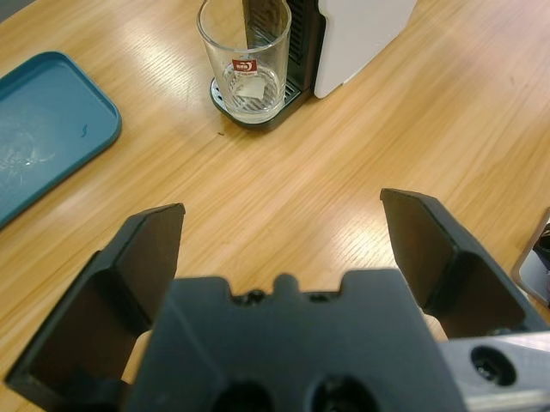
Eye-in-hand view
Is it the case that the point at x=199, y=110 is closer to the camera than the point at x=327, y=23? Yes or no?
No.

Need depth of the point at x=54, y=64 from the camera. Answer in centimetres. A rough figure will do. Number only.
31

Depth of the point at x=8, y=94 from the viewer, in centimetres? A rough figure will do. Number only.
29

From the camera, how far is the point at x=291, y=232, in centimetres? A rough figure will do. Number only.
26

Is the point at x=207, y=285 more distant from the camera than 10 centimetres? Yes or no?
No.

